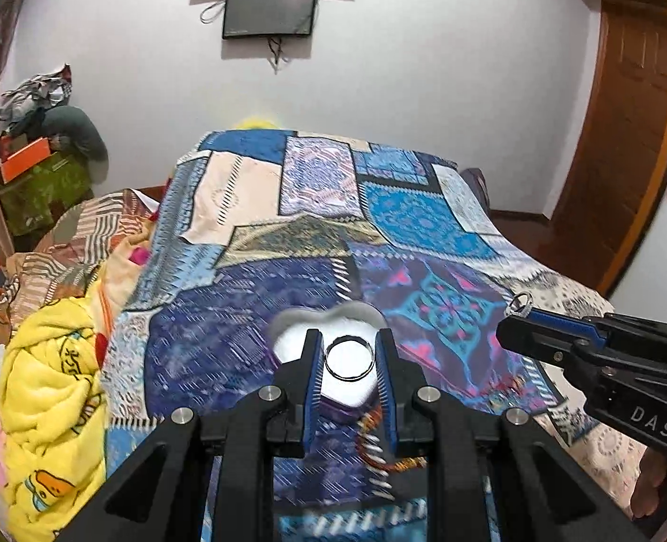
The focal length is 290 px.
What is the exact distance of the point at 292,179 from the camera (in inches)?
24.23

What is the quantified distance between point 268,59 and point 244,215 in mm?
1024

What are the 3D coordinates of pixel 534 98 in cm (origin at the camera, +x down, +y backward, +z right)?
(-107.9, -125.1, 123.5)

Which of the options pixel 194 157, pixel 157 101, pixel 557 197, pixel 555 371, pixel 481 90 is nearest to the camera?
pixel 555 371

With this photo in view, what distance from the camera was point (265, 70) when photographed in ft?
3.546

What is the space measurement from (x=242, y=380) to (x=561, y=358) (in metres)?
0.217

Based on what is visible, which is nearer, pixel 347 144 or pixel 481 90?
pixel 347 144

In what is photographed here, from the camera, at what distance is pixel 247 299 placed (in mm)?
276

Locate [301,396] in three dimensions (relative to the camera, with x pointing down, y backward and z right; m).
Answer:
(0.037, -0.080, -0.010)

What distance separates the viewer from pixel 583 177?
1.376m

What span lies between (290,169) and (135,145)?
3.770ft

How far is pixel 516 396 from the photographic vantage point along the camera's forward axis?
0.229m

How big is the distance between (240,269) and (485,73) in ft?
5.447

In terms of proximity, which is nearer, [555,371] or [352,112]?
[555,371]

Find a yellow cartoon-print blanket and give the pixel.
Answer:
(50,386)

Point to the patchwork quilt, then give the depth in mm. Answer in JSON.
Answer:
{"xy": [397, 215], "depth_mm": 588}

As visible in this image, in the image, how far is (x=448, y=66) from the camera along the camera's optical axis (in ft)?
3.737

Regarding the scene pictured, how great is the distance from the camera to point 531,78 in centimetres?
116.5

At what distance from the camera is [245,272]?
297 mm
